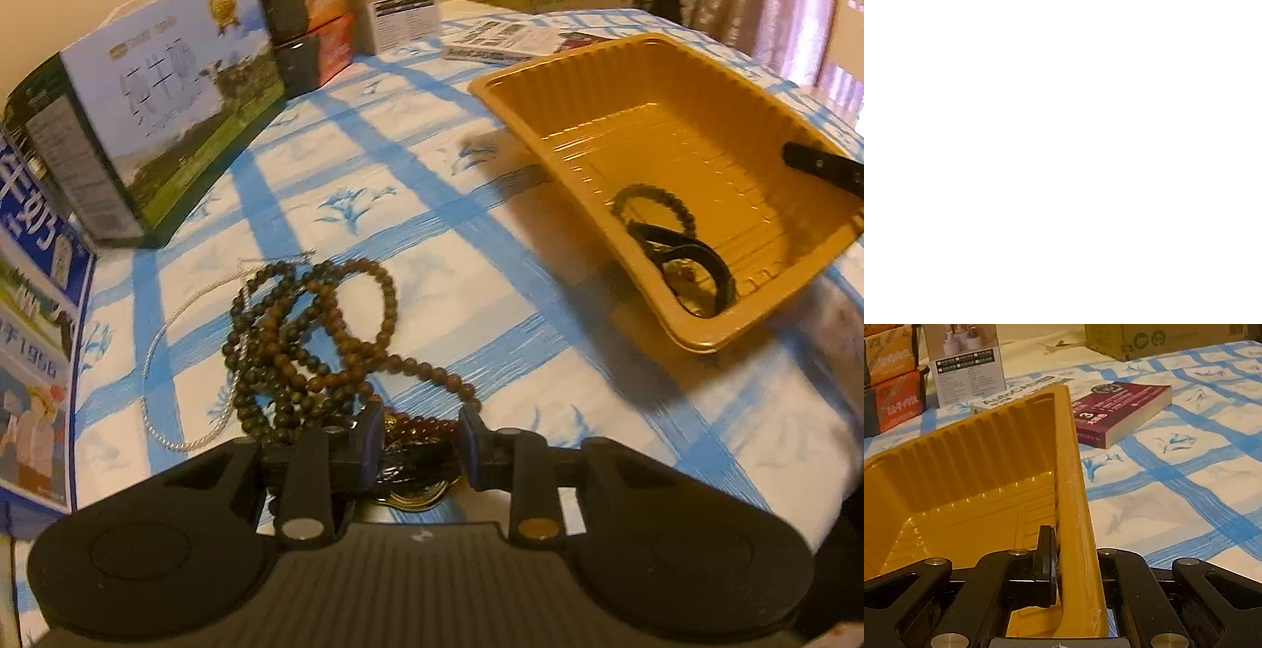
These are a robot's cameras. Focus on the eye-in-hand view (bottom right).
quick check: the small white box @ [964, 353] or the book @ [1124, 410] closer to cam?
the book
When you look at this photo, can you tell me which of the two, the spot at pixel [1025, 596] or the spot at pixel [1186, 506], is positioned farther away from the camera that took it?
the spot at pixel [1186, 506]
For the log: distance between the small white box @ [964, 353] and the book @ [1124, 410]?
about 0.341 m
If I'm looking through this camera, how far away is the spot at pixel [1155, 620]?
about 0.067 m
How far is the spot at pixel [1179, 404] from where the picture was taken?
about 0.526 m
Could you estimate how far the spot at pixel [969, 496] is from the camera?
about 0.318 m
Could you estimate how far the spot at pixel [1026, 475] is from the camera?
about 0.311 m
